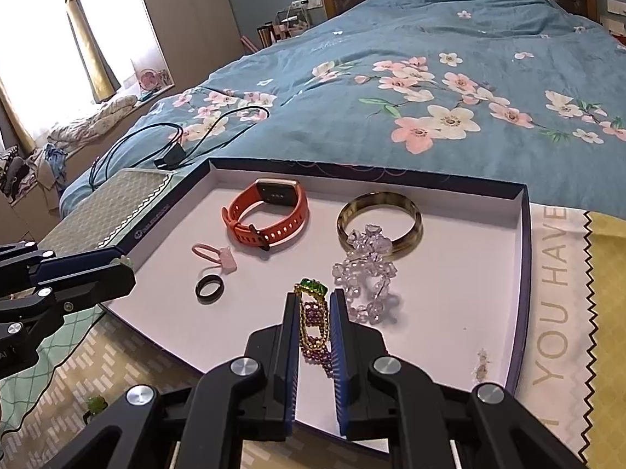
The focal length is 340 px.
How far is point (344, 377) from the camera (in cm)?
7.8
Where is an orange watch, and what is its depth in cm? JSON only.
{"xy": [287, 193], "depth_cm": 27.9}
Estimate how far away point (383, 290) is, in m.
0.197
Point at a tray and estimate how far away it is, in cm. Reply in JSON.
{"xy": [460, 291], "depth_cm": 18.8}
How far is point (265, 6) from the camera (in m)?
2.337
